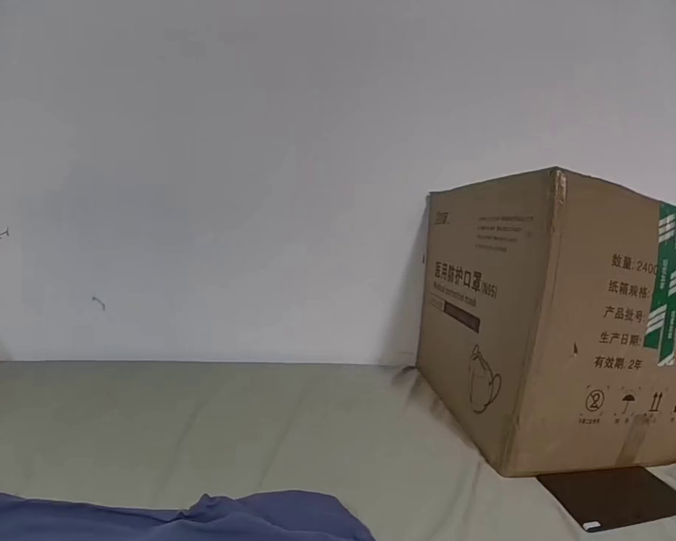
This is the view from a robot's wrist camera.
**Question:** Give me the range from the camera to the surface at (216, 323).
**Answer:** 113.4 cm

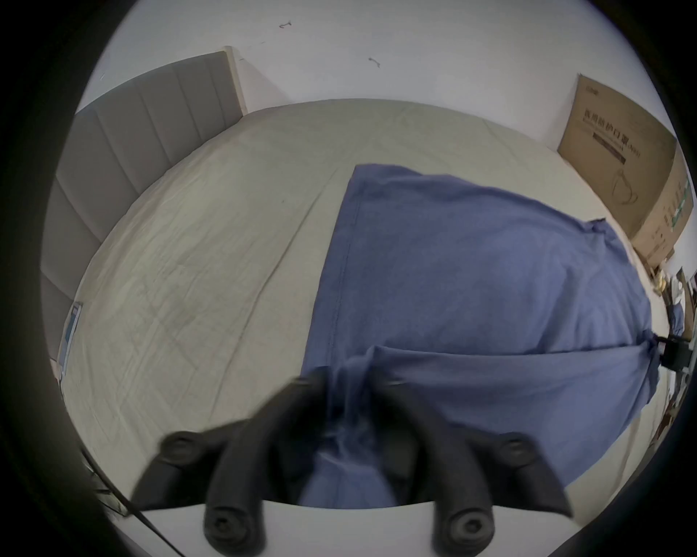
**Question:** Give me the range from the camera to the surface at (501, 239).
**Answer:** 19.8 cm

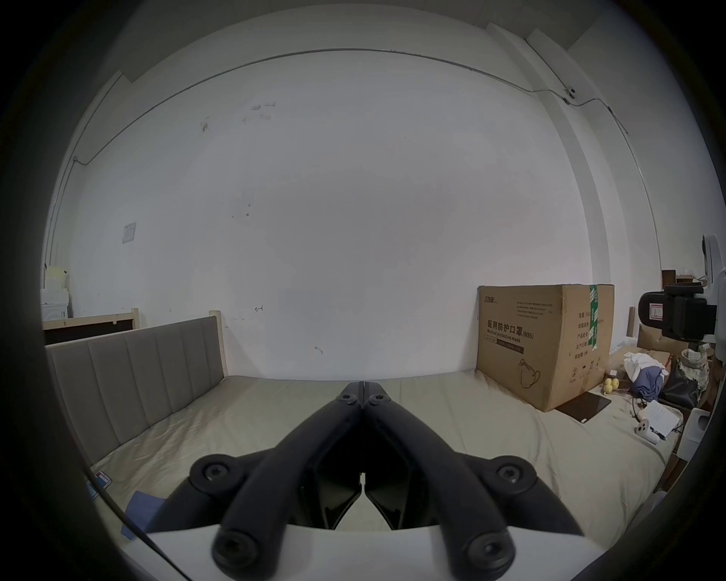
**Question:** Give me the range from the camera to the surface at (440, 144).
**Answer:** 113.6 cm

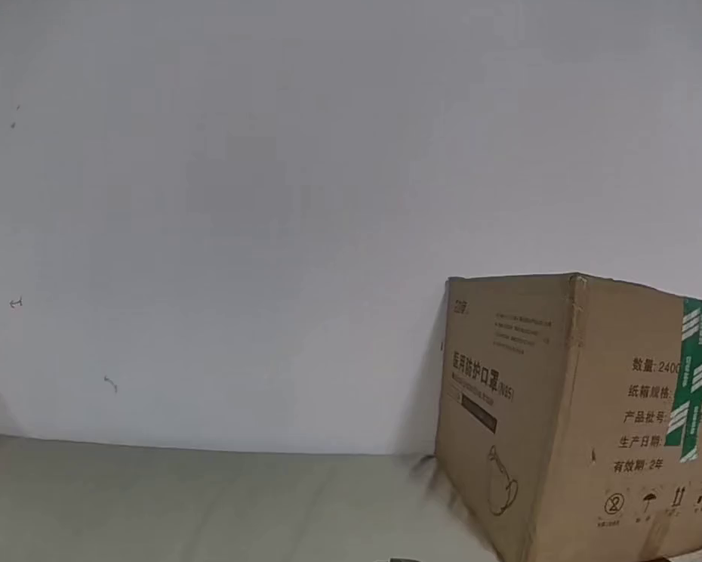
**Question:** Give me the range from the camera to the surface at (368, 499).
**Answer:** 82.0 cm

